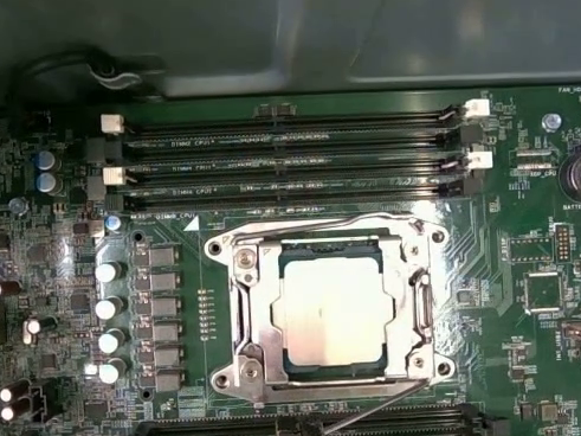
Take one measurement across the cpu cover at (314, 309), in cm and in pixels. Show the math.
Actual size ≈ 8.3 cm
Edges: (231, 316), (432, 301)
Size in pixels = √((432 - 231)² + (316 - 301)²) = 202 px
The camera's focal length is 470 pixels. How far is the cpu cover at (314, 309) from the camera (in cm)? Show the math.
Distance = focal length · actual size / size in pixels = 470 · 8.3 / 202 = 19.3 cm
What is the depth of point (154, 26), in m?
0.142
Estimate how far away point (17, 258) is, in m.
0.196
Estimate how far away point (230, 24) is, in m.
0.142
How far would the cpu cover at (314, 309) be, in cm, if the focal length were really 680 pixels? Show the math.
Distance = focal length · actual size / size in pixels = 680 · 8.3 / 202 = 27.9 cm
